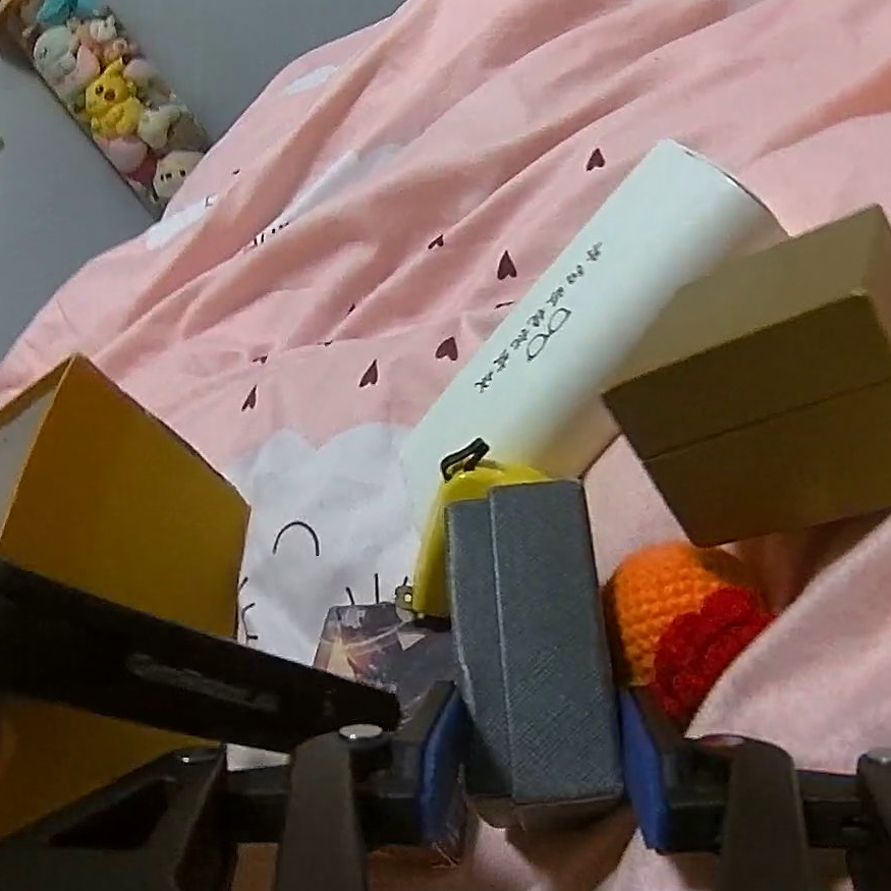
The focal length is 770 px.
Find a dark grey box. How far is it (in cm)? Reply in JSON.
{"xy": [533, 643], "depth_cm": 13.6}
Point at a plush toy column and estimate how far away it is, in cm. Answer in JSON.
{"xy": [79, 62], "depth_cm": 146.6}
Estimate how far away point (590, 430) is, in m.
0.23
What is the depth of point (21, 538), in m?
0.20
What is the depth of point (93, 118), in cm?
159.0
